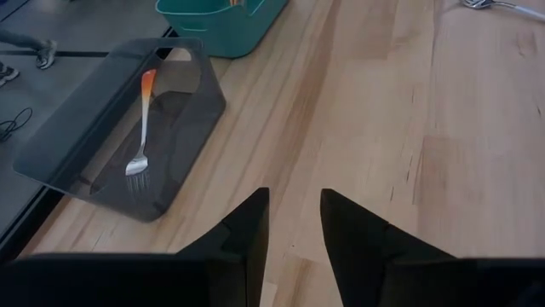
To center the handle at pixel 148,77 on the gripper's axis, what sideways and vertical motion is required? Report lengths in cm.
Left 17.5 cm and up 3.0 cm.
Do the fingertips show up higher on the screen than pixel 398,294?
Yes.
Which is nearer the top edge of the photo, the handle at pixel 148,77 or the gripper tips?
The handle at pixel 148,77.
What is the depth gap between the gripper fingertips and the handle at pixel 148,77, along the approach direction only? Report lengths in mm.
274 mm.
